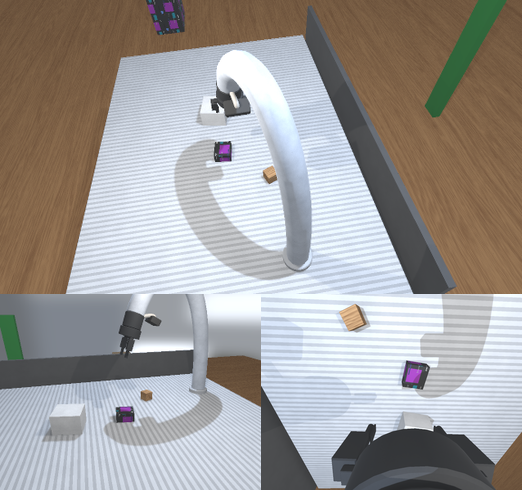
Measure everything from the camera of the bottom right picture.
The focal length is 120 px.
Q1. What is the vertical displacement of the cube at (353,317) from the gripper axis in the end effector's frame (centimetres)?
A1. Roughly 18.8 centimeters up.

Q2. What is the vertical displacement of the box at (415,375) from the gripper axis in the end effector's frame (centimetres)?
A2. Roughly 5.9 centimeters up.

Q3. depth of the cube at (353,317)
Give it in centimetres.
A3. It's about 26.3 centimeters away.

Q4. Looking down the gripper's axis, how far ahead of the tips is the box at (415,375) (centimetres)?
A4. I'd say 19.5 centimeters.

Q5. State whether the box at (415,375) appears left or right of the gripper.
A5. I'd say right.

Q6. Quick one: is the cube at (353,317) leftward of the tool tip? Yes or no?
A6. yes

